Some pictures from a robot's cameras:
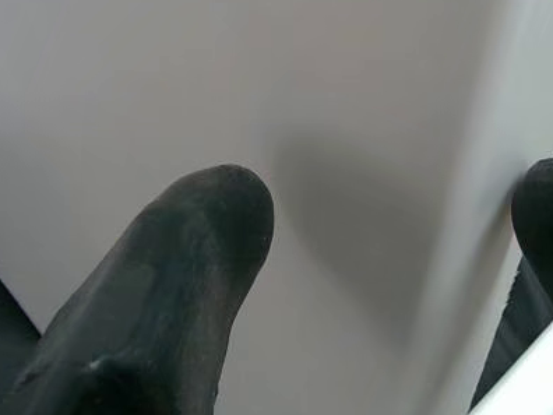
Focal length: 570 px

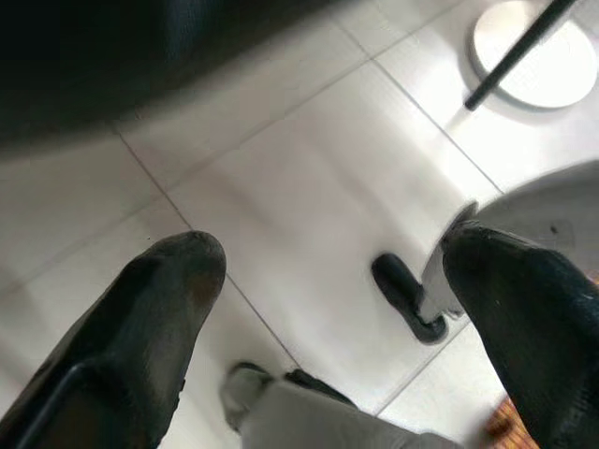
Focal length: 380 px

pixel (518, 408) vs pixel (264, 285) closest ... pixel (518, 408)
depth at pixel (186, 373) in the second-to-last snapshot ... 7 centimetres
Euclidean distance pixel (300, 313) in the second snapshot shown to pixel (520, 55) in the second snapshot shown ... 59 centimetres
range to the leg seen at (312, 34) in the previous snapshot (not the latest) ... 10 centimetres
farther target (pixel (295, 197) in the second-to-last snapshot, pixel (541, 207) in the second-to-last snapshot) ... pixel (295, 197) in the second-to-last snapshot
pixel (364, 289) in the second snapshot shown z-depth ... 69 centimetres
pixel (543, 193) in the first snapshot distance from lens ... 9 centimetres
